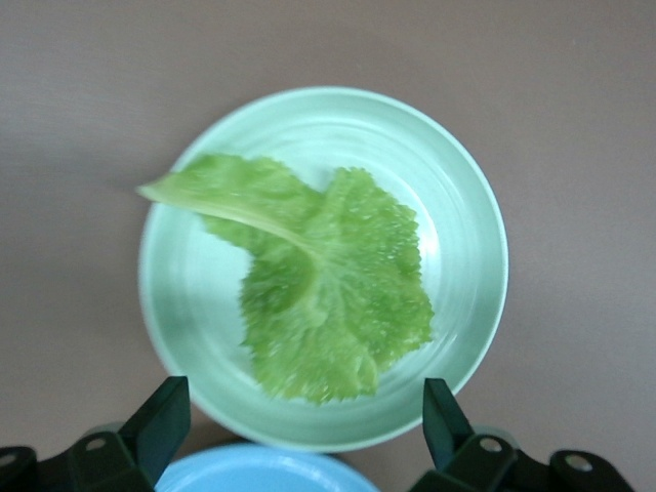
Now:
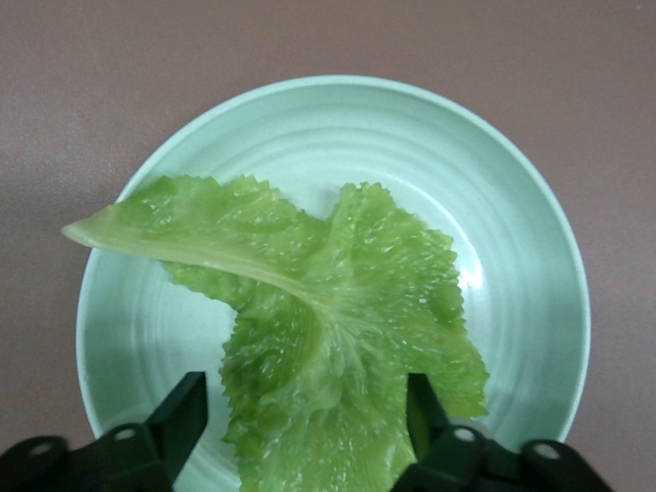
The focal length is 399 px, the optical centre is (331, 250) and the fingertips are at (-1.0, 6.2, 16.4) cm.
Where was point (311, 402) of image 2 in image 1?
[304, 322]
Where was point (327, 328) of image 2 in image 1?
[319, 271]
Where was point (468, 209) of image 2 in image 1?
[430, 191]
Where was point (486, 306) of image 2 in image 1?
[437, 265]
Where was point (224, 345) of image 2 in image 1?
[243, 281]
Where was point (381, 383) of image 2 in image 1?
[356, 315]
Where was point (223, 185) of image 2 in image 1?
[249, 162]
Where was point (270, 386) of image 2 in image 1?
[275, 310]
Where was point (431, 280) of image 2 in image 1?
[397, 242]
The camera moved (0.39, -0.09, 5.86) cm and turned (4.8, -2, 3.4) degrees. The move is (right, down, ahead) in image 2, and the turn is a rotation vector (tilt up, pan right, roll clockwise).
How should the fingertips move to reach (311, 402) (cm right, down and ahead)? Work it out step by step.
Match in image 1: (304, 322)
Lens distortion: small
Without the rotation = (304, 322) rotated by (-4.8, 2, -3.4) degrees = (323, 358)
Parallax in y = 358 - 402 = -44 px
Pixels from centre = 358 - 250 = 108 px
Depth = (focal length * move down - pixels from centre * move ahead) / parallax = (399 * (-0.09) - 108 * 5.86) / (-44) = (-35.91 - 632.88) / (-44) = -668.79 / (-44) = 15.2 cm
Right of the camera = (x - centre x) * depth / focal length = (311 - 331) * 15.2 / 399 = -0.8 cm
Down from the camera = (y - centre y) * depth / focal length = (402 - 250) * 15.2 / 399 = 5.8 cm
From the fingertips = (right, down, depth) - fingertips = (-0.8, 5.8, 15.2) - (-1.0, 6.2, 16.4) = (0.2, -0.4, -1.2) cm
If I closed now, would that point be between the fingertips? yes
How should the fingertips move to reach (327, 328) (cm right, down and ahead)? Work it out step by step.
Match in image 1: (319, 271)
Lens distortion: small
Without the rotation = (319, 271) rotated by (-4.8, 2, -3.4) degrees = (335, 305)
Parallax in y = 305 - 328 = -23 px
Pixels from centre = 305 - 250 = 55 px
Depth = (focal length * move down - pixels from centre * move ahead) / parallax = (399 * (-0.09) - 55 * 5.86) / (-23) = (-35.91 - 322.3) / (-23) = -358.21 / (-23) = 15.6 cm
Right of the camera = (x - centre x) * depth / focal length = (327 - 331) * 15.6 / 399 = -0.2 cm
Down from the camera = (y - centre y) * depth / focal length = (328 - 250) * 15.6 / 399 = 3.0 cm
From the fingertips = (right, down, depth) - fingertips = (-0.2, 3.0, 15.6) - (-1.0, 6.2, 16.4) = (0.8, -3.2, -0.8) cm
If I closed now, would that point be between the fingertips? no
